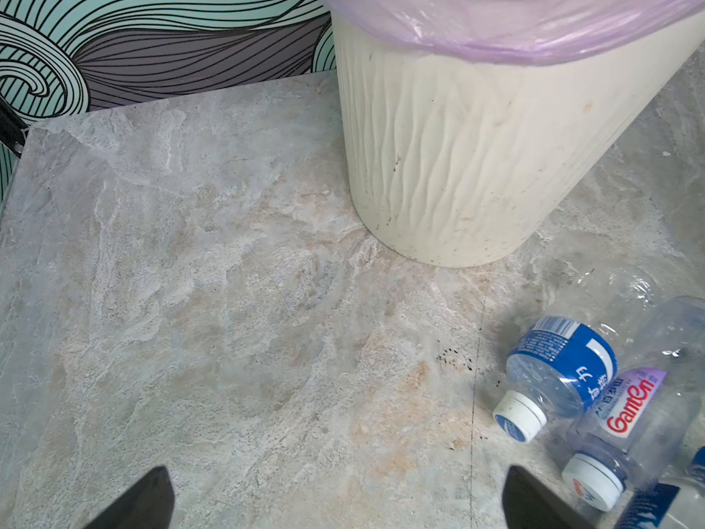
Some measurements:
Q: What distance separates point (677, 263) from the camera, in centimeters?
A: It's roughly 36.3 centimeters from the lens.
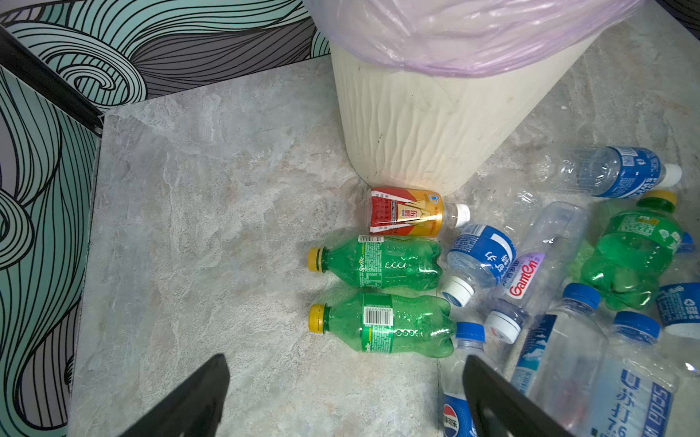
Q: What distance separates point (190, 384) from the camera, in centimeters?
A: It's roughly 7.4 centimeters from the lens.
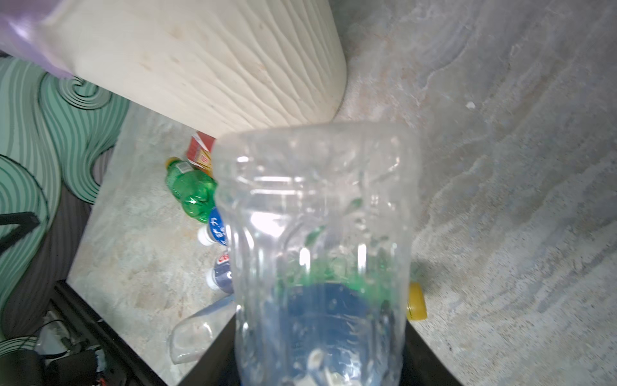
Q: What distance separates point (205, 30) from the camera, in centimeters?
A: It's roughly 14.7 centimeters from the lens.
